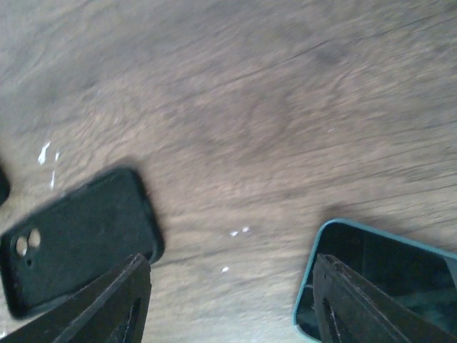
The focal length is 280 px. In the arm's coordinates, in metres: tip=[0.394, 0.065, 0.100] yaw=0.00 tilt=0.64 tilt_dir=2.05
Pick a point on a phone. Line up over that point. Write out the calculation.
Phone: pixel (416, 273)
Going straight down, the gripper lands at: (274, 241)
Error right in the picture ≈ 0.075 m
Error up in the picture ≈ -0.012 m
Picture right, in the arm's axes = (cos(yaw), sin(yaw)) = (cos(0.00), sin(0.00)) = (1.000, 0.000)
Picture up, in the arm's axes = (-sin(yaw), cos(yaw)) = (0.000, 1.000)
Move = error right × picture right + error up × picture up = 0.075 × (1.000, 0.000) + (-0.012) × (0.000, 1.000) = (0.075, -0.012) m
Goal = tip + move = (0.394, 0.065) + (0.075, -0.012) = (0.469, 0.053) m
Distance to move = √(0.075² + (-0.012)²) = 0.076 m
Lined up before the move (within 0.02 m)? 0.076 ≥ 0.02, so no
